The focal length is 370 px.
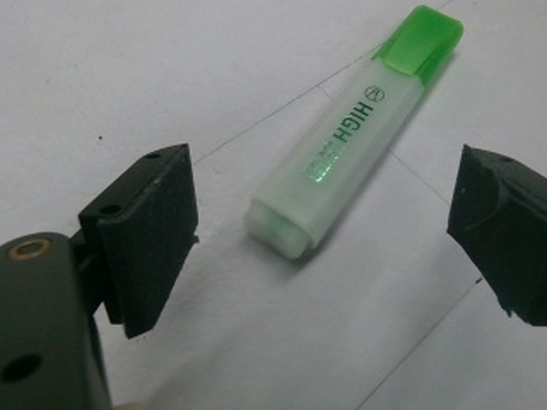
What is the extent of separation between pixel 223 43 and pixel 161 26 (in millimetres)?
29

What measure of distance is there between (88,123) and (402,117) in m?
0.117

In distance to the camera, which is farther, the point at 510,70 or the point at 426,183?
the point at 510,70

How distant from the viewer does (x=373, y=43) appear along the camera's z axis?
16.0 centimetres

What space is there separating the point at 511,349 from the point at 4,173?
0.575 ft

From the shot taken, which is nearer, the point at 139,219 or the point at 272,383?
the point at 139,219

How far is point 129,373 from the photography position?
0.106 m

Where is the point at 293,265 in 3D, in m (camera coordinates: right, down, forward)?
(0.006, 0.019, 0.118)

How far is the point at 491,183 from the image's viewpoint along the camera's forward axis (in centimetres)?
8.3

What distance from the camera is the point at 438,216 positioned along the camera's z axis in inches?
4.84

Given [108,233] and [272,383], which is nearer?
[108,233]

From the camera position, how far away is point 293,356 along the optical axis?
106 millimetres

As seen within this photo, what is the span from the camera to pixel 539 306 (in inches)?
2.80

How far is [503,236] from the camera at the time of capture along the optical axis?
8.0 cm

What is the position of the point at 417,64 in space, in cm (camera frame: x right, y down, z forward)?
(5.4, -5.3, 13.4)

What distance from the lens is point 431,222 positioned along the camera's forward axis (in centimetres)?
12.2

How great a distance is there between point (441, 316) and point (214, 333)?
6.8 cm

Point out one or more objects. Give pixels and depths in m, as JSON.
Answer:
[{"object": "highlighter", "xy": [347, 139], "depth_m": 0.120}]
